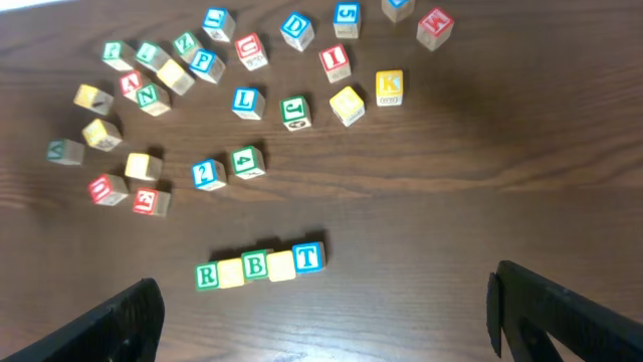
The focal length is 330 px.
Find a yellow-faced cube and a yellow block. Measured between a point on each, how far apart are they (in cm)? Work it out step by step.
Yellow-faced cube: at (347, 104), depth: about 38.1 cm
Yellow block: at (279, 260), depth: about 36.4 cm
Offset in the image plane: about 19.4 cm
Depth offset = 38.1 - 36.4 = 1.7 cm
Straight-line distance = sqrt(offset in the image plane^2 + depth offset^2) = sqrt(19.4^2 + 1.7^2) = 19.5 cm
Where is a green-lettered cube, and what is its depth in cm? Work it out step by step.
Position in the image: (248, 167)
Opposite edges: (232, 166), (262, 159)
Size in the image = sqrt((262 - 232)^2 + (166 - 159)^2) = 31 px
True size: about 3.7 cm
Distance from the camera = focal length * true size / size in the image = 330 * 3.7 / 31 = 39.4 cm
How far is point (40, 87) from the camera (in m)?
0.517
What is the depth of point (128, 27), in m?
0.503
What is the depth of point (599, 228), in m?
0.335
